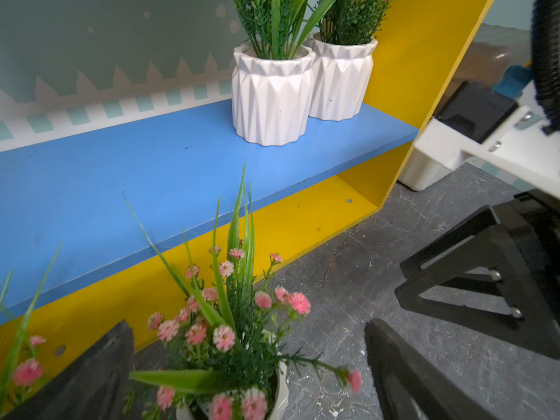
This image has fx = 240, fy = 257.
The white ribbed pot at [271, 83]: how do the jaws need to move on all three axes to get there?
[A] 0.023m left / 0.082m up / 0.189m forward [B] 0.023m right / 0.082m down / 0.189m forward [C] 0.023m right / 0.082m up / 0.189m forward [D] 0.023m left / 0.082m down / 0.189m forward
=> C
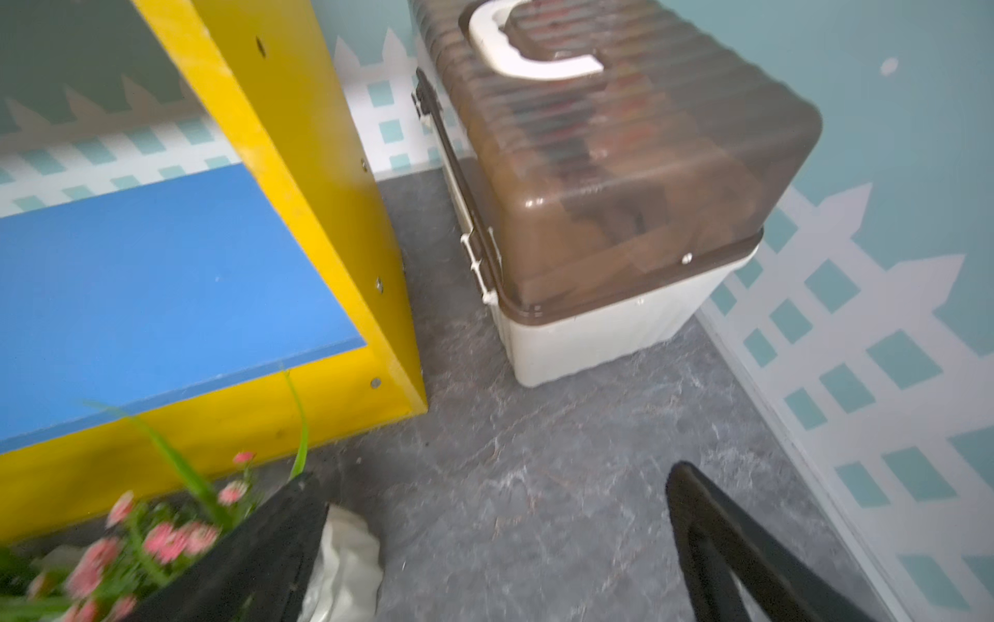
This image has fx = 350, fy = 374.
The end pink plant at [122, 508]: how do the jaws need to move on all three axes to get there?
[A] 0.161m right / 0.056m down / 0.034m forward [B] 0.161m right / 0.056m up / 0.034m forward [C] 0.161m left / 0.056m down / 0.034m forward [D] 0.161m left / 0.056m up / 0.034m forward
=> C
